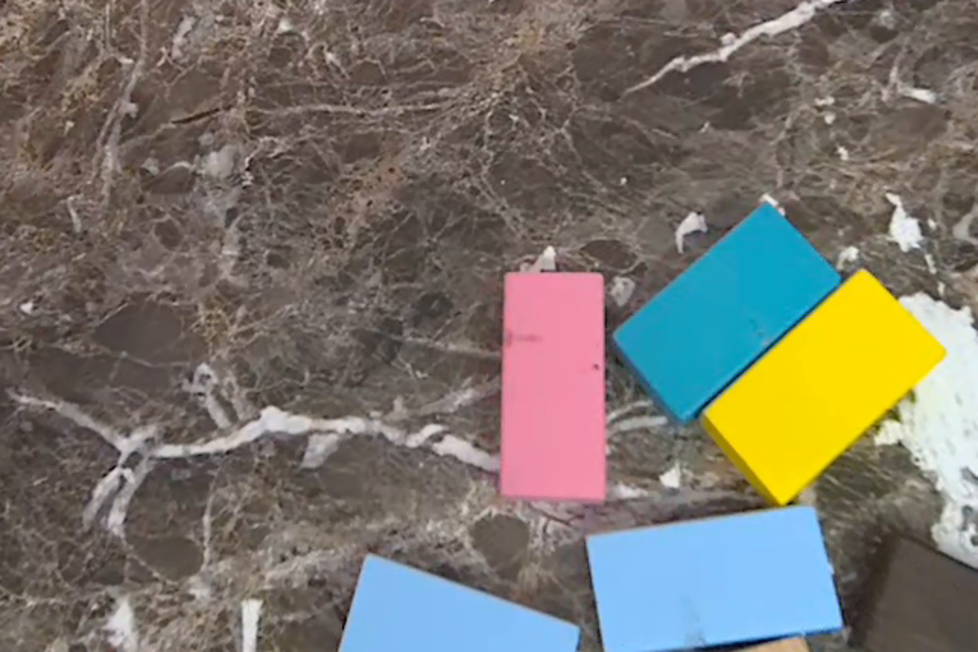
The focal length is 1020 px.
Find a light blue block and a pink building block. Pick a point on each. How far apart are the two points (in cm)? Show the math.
Light blue block: at (723, 579), depth: about 26.4 cm
Pink building block: at (551, 465), depth: about 28.2 cm
Gap across the image: about 4.8 cm
Depth gap = 28.2 - 26.4 = 1.8 cm
Straight-line distance = sqrt(gap across the image^2 + depth gap^2) = sqrt(4.8^2 + 1.8^2) = 5.1 cm
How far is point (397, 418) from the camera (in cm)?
30.8
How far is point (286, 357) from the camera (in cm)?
32.0
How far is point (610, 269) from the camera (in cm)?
31.3
